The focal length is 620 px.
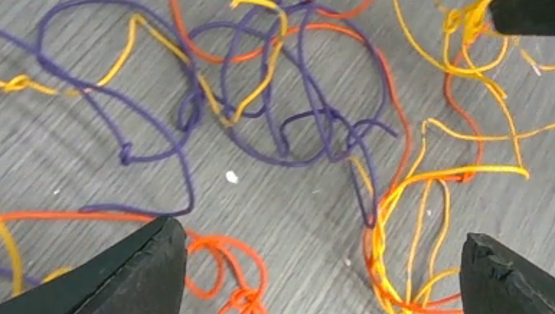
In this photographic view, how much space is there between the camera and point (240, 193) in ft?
0.823

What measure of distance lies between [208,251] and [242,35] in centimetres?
9.0

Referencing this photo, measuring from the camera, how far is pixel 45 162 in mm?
224

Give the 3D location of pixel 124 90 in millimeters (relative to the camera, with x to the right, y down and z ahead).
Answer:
(-56, -25, 239)

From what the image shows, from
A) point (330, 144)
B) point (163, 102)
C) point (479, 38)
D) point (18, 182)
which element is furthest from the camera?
point (479, 38)

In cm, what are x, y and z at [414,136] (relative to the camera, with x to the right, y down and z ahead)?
(6.5, -1.0, 29.0)

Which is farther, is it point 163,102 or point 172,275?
point 163,102

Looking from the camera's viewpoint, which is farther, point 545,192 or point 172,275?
point 545,192

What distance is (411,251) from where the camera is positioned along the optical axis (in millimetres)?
279

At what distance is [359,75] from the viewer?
283 mm

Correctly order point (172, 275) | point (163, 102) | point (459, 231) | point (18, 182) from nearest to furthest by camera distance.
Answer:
point (172, 275)
point (18, 182)
point (163, 102)
point (459, 231)

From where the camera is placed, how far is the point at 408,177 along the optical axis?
0.932 feet

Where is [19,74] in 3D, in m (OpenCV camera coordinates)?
(-0.089, -0.029, 0.225)

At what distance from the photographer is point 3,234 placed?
0.705 feet

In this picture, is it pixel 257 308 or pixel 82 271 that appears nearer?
pixel 82 271

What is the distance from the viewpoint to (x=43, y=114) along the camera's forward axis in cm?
22.6

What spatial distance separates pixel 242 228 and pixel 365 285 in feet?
0.201

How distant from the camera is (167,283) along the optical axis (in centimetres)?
13.6

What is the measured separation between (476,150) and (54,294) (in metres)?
0.245

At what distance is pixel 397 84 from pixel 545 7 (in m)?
0.087

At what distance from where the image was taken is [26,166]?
221mm

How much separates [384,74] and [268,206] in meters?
0.086
